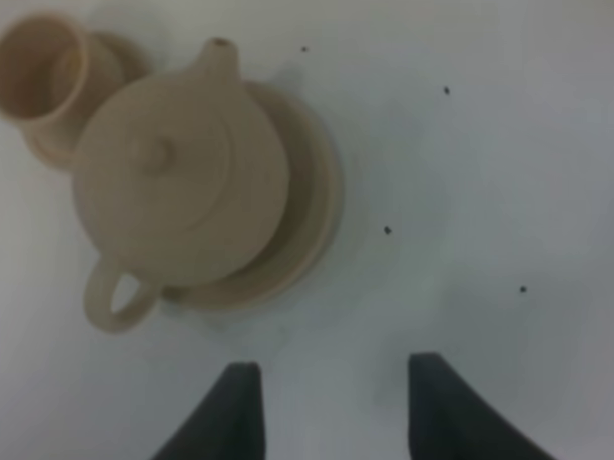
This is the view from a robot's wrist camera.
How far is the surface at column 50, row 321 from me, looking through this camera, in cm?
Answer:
~29.9 centimetres
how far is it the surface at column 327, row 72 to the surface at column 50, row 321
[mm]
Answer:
~182 millimetres
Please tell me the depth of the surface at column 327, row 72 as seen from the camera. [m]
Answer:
~0.288 metres
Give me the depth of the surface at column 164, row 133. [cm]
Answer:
~23.4 centimetres
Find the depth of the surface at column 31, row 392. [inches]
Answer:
~11.6 inches
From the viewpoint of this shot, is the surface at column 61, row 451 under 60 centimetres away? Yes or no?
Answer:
yes
